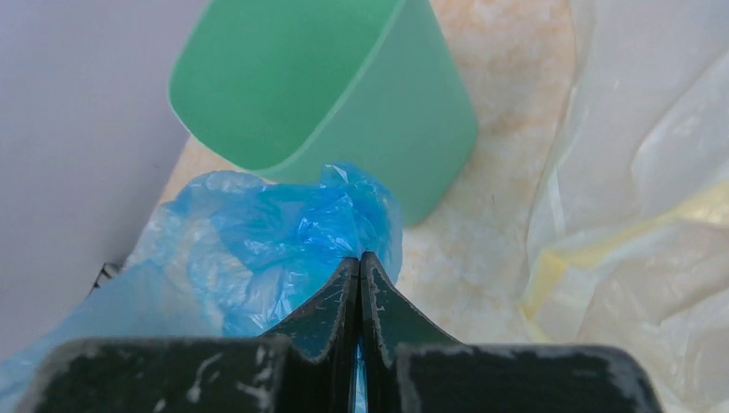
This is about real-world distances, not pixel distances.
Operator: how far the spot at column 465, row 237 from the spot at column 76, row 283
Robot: 725 mm
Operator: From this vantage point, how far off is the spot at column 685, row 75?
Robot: 349 mm
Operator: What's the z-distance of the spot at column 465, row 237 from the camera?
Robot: 470 mm
